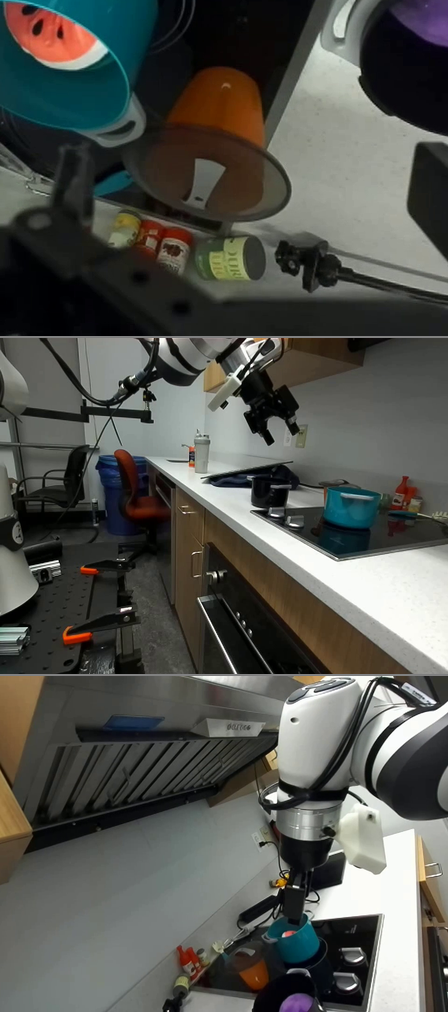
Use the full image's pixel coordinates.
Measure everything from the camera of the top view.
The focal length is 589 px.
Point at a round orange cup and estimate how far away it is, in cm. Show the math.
Location: (218, 101)
Endpoints: (183, 90), (262, 112)
Apparent size = √((262 − 183)² + (112 − 90)²) = 82 px
Physical size ≈ 5.7 cm
Depth = focal length × physical size ÷ apparent size = 589 × 5.7 ÷ 82 = 40.9 cm
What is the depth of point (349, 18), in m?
0.271
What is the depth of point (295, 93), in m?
0.429
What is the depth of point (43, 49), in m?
0.377
